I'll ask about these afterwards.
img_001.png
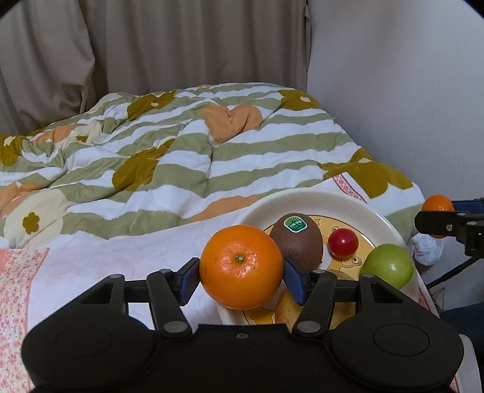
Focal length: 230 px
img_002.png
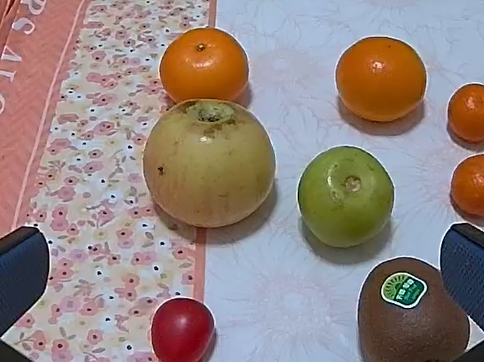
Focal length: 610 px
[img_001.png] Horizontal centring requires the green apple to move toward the left.
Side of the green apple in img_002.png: right.
